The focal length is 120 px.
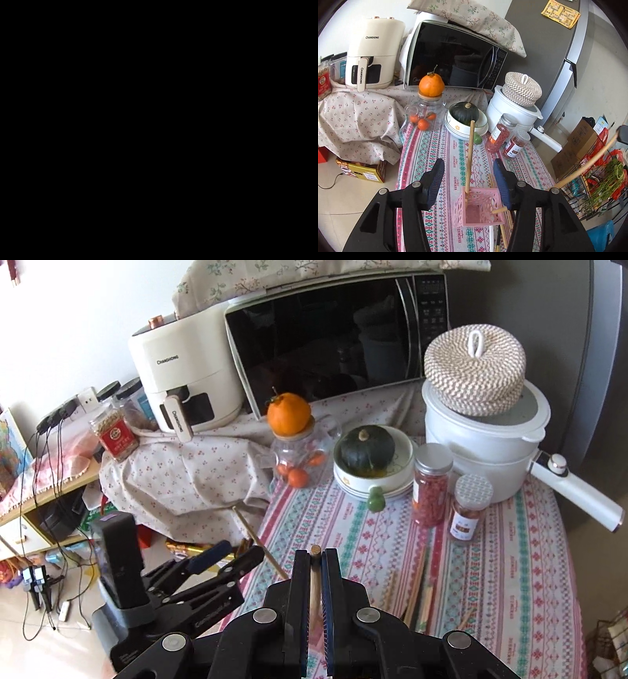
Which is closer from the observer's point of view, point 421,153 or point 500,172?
point 500,172

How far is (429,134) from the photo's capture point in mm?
408

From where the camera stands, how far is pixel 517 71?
667mm

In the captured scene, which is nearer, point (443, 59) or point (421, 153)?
point (421, 153)

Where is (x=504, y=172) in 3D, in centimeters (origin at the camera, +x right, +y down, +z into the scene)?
(3.0, 3.4, 9.3)

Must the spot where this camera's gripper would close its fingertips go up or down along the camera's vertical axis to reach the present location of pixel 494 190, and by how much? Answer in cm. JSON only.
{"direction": "down", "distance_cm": 8.5}

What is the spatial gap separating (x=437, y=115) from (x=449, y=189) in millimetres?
297

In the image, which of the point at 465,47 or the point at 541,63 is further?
the point at 541,63

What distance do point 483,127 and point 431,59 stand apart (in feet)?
1.049

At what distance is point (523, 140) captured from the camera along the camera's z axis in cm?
37.7

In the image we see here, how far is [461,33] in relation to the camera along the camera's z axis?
338mm

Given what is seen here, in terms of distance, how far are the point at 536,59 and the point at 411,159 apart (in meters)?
0.818

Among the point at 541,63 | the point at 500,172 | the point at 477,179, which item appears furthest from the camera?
the point at 541,63

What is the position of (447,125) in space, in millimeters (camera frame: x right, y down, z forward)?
(-78, -21, 424)

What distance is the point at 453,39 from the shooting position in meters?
0.344

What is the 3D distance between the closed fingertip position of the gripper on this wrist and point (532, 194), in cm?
8.0

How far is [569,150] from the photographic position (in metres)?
0.889

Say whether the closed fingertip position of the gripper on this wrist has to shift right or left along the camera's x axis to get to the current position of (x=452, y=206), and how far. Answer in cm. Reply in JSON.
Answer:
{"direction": "left", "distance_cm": 4.1}

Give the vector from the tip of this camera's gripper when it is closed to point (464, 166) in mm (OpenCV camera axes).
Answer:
(-17, 76, 228)

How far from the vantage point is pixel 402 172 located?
0.266 meters

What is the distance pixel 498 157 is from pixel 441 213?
29.5cm

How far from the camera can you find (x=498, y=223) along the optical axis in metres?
0.157

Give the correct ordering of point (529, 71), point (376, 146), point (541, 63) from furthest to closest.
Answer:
point (529, 71) > point (541, 63) > point (376, 146)

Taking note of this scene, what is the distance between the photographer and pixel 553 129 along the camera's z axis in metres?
2.089

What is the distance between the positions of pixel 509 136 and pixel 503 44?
0.437 meters

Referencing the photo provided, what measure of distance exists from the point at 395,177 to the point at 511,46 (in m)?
0.911

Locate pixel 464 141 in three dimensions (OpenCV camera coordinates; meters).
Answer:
(-0.020, 0.041, 0.445)
